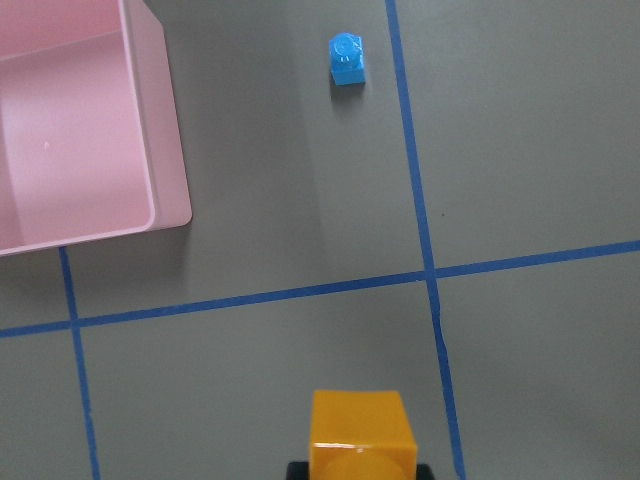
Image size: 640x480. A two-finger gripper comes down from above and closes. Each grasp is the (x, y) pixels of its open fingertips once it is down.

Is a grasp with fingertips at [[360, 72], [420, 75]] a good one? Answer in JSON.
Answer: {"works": false, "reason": "finger_hits_object"}

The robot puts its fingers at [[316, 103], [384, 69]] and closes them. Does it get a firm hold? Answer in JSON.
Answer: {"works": false, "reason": "slips"}

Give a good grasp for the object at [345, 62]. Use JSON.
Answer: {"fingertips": [[321, 62], [374, 58]]}

